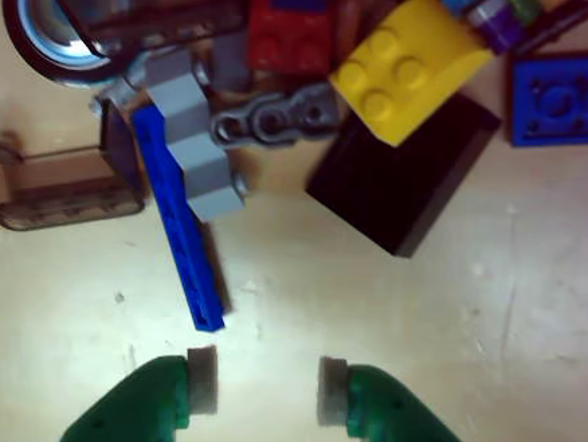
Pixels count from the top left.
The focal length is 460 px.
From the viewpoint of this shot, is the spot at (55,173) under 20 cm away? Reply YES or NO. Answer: YES.
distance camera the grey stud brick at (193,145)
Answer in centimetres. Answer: 14.1 cm.
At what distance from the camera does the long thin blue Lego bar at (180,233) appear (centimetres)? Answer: 14.7 cm.
